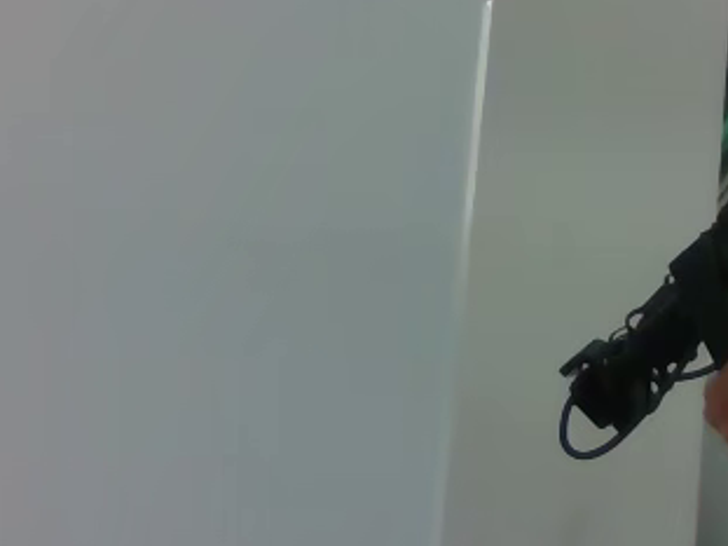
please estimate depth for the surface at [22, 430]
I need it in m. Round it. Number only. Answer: 0.80
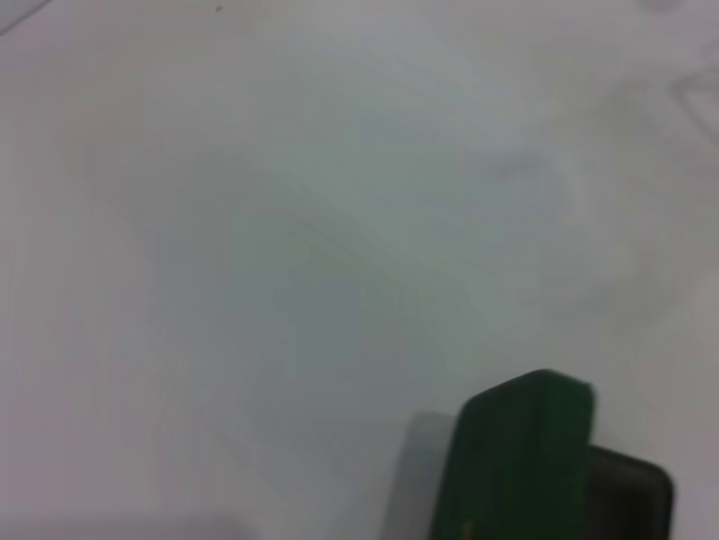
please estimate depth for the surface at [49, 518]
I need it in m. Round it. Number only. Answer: 0.23
